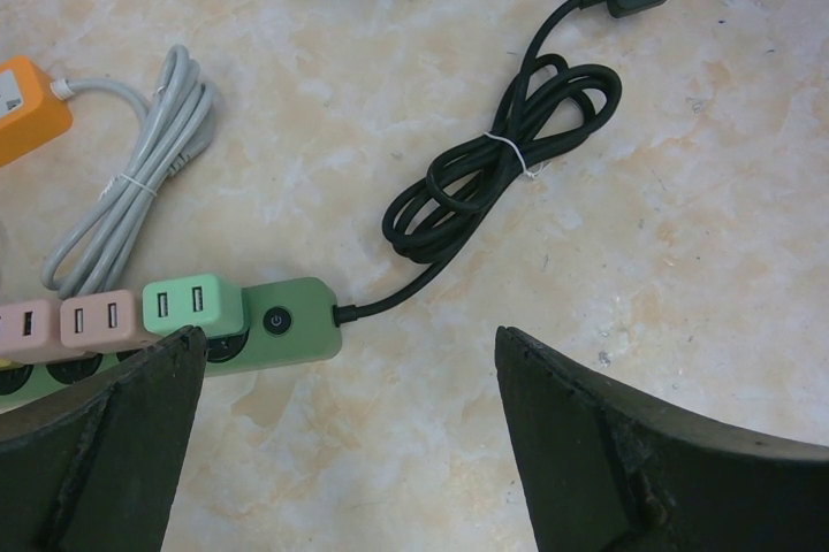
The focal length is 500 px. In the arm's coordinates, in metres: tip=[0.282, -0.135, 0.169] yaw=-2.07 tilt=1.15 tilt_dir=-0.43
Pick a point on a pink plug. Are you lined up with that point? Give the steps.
Pink plug: at (101, 327)
Spot straight below the gripper: (392, 378)
Gap right in the image ≈ -0.135 m
Gap up in the image ≈ 0.021 m
Image right, in the arm's axes = (cos(yaw), sin(yaw)) = (cos(-2.07), sin(-2.07)) = (-0.479, -0.878)
Image up, in the arm's axes = (-sin(yaw), cos(yaw)) = (0.878, -0.479)
Move = gap right * image right + gap up * image up = -0.135 * (-0.479, -0.878) + 0.021 * (0.878, -0.479) = (0.083, 0.108) m
Target = tip + move = (0.282, -0.135) + (0.083, 0.108) = (0.365, -0.027) m
Length of the move = sqrt(0.083^2 + 0.108^2) = 0.136 m
Lined up (within 0.02 m)? 0.136 >= 0.02, so no
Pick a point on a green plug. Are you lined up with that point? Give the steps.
Green plug: at (196, 299)
Spot straight below the gripper: (392, 378)
Gap right in the image ≈ -0.087 m
Gap up in the image ≈ 0.032 m
Image right, in the arm's axes = (cos(yaw), sin(yaw)) = (cos(-2.07), sin(-2.07)) = (-0.479, -0.878)
Image up, in the arm's axes = (-sin(yaw), cos(yaw)) = (0.878, -0.479)
Move = gap right * image right + gap up * image up = -0.087 * (-0.479, -0.878) + 0.032 * (0.878, -0.479) = (0.070, 0.061) m
Target = tip + move = (0.282, -0.135) + (0.070, 0.061) = (0.352, -0.074) m
Length of the move = sqrt(0.070^2 + 0.061^2) = 0.093 m
Lined up (within 0.02 m)? 0.093 >= 0.02, so no
